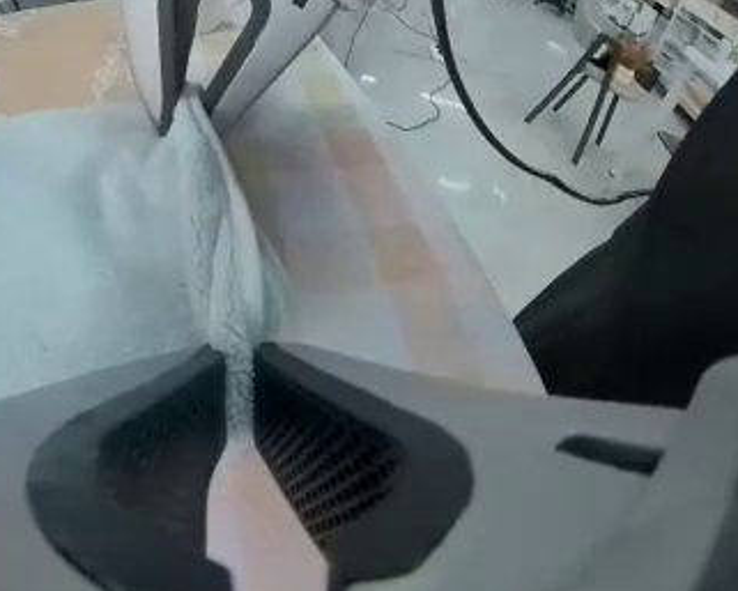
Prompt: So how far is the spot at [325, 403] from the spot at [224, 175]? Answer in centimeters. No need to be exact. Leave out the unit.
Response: 10

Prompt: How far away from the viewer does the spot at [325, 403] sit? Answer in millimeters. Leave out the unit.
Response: 84

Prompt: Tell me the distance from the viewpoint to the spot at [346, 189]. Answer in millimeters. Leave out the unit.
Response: 183

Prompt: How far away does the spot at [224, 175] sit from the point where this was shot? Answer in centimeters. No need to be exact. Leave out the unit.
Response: 13

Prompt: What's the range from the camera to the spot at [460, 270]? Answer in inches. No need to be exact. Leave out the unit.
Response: 7

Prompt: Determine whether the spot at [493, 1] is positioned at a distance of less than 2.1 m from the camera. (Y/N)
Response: N

